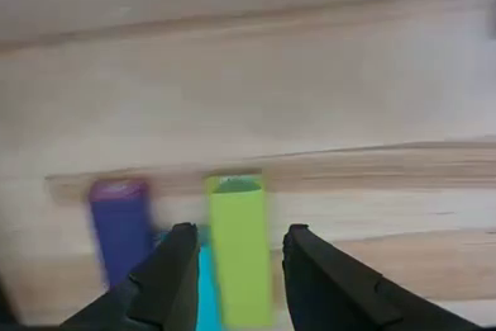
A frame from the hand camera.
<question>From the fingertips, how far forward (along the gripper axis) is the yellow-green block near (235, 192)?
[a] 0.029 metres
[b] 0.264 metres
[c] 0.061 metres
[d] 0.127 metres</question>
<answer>c</answer>
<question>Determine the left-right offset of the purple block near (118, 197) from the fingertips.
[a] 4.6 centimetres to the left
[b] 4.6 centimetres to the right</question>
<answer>a</answer>
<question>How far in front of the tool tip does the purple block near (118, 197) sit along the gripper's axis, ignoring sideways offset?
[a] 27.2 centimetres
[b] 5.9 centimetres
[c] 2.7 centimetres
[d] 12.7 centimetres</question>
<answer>b</answer>
